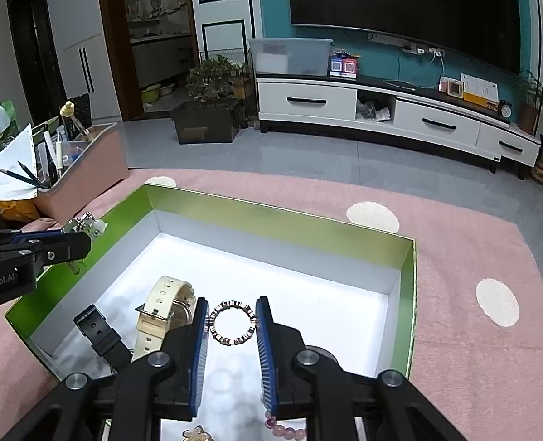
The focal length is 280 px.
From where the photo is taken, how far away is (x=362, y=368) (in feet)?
0.64

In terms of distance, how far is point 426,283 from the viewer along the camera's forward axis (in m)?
0.26

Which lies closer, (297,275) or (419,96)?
(297,275)

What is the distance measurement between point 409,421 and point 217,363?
18.3 cm

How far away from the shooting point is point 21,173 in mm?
322

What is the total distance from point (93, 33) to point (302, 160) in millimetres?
2253

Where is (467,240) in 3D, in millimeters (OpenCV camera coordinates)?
(271, 23, 313)

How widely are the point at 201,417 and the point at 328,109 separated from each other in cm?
167.4

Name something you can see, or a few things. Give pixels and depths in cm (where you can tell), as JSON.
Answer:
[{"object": "black strap", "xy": [102, 335], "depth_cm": 15.2}, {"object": "small metal link bracelet", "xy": [231, 322]}, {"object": "cream watch", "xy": [159, 310], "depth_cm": 17.0}, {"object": "white floor", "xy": [302, 307], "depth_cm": 24.4}]

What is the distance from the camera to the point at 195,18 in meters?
1.59

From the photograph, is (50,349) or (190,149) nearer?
(50,349)

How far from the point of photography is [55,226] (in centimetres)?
34.4

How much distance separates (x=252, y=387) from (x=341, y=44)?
6.403 feet

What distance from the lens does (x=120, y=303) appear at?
24.0 cm

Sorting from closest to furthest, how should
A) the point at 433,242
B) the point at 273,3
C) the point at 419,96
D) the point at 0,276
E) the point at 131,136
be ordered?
the point at 0,276 → the point at 433,242 → the point at 419,96 → the point at 273,3 → the point at 131,136

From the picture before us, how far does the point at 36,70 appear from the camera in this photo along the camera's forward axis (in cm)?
224.5

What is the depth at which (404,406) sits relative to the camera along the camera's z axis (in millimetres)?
52

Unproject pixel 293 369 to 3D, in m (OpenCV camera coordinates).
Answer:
(0.008, 0.042, 0.072)
